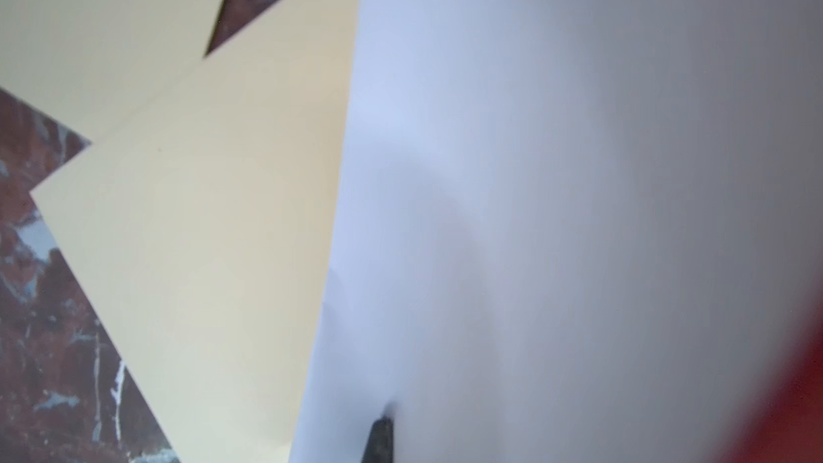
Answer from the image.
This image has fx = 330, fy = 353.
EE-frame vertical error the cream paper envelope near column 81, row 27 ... up by 9.8 centimeters
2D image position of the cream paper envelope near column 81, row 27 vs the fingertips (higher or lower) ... higher
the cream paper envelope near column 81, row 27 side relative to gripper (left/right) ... left
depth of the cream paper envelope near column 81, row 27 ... 9.6 centimeters
